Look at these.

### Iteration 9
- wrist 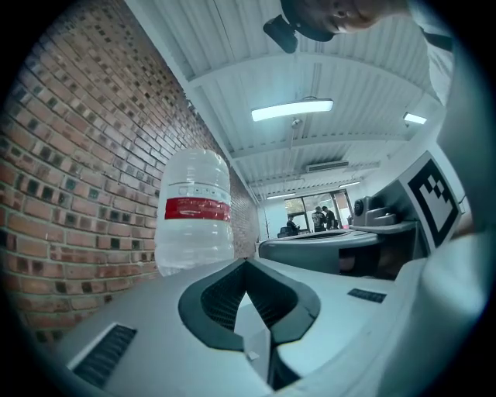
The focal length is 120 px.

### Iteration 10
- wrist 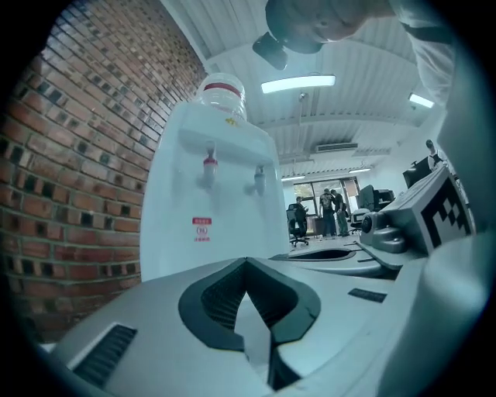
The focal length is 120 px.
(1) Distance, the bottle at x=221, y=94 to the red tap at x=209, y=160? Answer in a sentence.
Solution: The 3D distance between the bottle at x=221, y=94 and the red tap at x=209, y=160 comes to 0.34 m.
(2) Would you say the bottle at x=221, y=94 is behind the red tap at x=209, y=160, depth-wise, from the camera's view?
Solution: Yes.
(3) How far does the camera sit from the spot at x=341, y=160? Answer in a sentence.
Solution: From the lens, the spot at x=341, y=160 is about 3.71 m away.
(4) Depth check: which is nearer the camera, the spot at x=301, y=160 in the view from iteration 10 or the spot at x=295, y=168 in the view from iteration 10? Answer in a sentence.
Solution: Of the spot at x=301, y=160 in the view from iteration 10 and the spot at x=295, y=168 in the view from iteration 10, nearest the camera position is the spot at x=301, y=160 in the view from iteration 10.
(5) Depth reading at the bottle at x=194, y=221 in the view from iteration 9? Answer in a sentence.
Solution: The estimated depth of the bottle at x=194, y=221 in the view from iteration 9 from the camera is 0.25 m.
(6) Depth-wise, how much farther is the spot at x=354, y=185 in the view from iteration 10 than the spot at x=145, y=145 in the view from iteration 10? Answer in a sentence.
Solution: The spot at x=354, y=185 in the view from iteration 10 sits deeper in the scene than the spot at x=145, y=145 in the view from iteration 10, by 3.95 m.
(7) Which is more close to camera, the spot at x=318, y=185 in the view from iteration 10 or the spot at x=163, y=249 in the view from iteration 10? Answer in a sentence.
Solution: Out of the spot at x=318, y=185 in the view from iteration 10 and the spot at x=163, y=249 in the view from iteration 10, closest to the camera is the spot at x=163, y=249 in the view from iteration 10.
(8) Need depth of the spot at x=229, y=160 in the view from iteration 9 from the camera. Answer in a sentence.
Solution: The z-distance from the camera to the spot at x=229, y=160 in the view from iteration 9 is 2.25 m.
